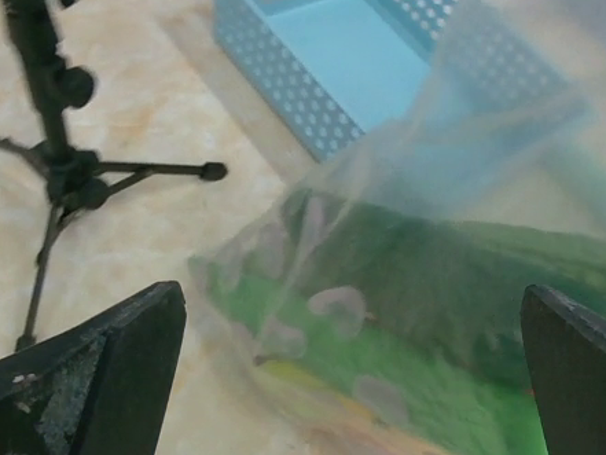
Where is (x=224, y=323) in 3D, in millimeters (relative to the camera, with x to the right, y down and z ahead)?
(-53, 66, 416)

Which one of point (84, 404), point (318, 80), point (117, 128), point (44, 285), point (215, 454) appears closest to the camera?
point (84, 404)

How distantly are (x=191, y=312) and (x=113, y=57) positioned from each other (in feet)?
0.81

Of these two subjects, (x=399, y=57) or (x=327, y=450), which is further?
(x=399, y=57)

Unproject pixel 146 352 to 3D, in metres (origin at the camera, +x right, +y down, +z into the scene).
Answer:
(-0.031, 0.025, 0.123)

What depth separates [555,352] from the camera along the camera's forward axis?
0.373 ft

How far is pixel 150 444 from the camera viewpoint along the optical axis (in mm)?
128

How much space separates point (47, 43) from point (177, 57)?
0.836 feet

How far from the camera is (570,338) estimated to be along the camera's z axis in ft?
0.36

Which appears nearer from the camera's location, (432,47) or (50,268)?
(50,268)

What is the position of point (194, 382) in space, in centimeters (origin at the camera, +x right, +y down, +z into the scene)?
(-7.0, 10.1, 39.1)

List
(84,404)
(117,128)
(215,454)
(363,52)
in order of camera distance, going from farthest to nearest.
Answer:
(363,52) > (117,128) > (215,454) > (84,404)

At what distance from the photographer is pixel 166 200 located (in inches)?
18.06

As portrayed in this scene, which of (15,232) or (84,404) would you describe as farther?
(15,232)

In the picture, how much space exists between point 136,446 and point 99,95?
42.9 centimetres

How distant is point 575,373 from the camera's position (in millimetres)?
104

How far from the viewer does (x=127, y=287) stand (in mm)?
416

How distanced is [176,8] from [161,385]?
1.664 ft

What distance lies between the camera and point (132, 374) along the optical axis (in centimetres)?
11.6

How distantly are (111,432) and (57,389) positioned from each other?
0.077 feet

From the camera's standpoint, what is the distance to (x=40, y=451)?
0.08m

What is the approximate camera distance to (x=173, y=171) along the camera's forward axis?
1.445ft
